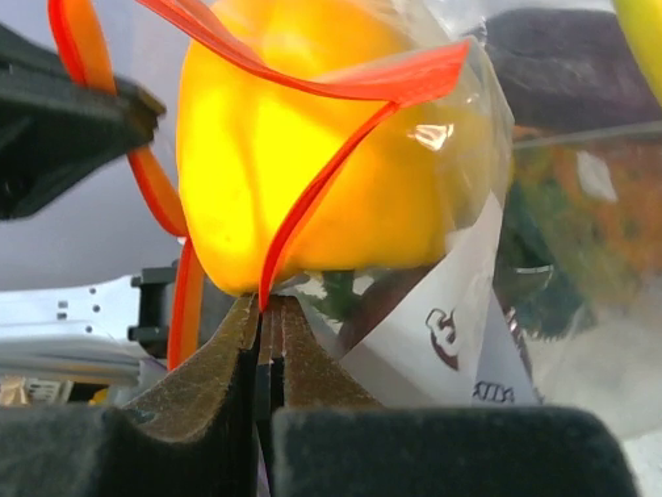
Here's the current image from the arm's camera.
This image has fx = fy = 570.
<question>At what distance from the camera does pixel column 171, row 289 appear?</question>
<answer>~478 mm</answer>
<question>So how far away from us is pixel column 164, row 470 in this picture?</question>
<answer>~40 mm</answer>
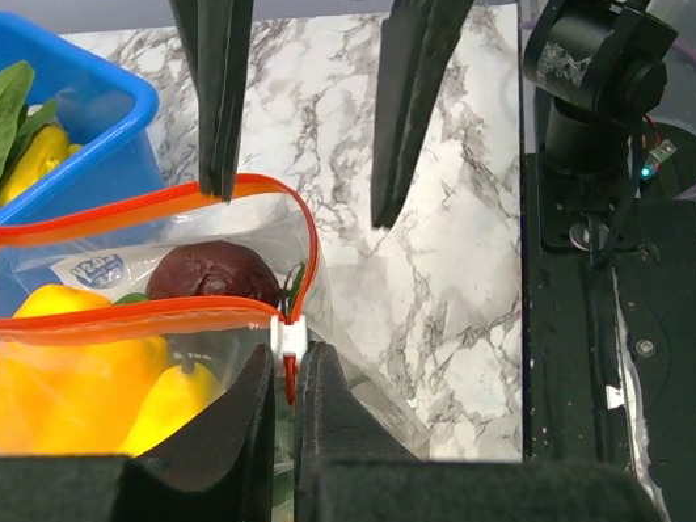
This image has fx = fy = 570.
<question>At what distance from the camera does pixel column 645, row 40 appear?</question>
<answer>~373 mm</answer>
<question>So how far away from us is pixel column 28, row 116 in this picture?</question>
<answer>~549 mm</answer>
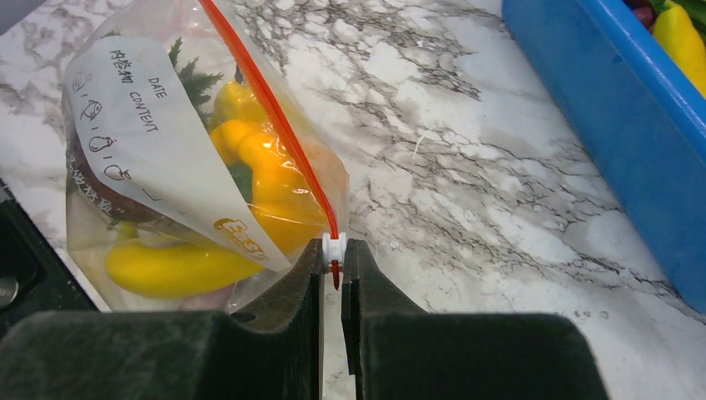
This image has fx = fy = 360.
<question>At what distance from the camera does pixel column 273, row 192 appear?</question>
<answer>~158 mm</answer>
<question>So how far away from us is pixel column 525, row 148 in this picture?</question>
<answer>~319 mm</answer>
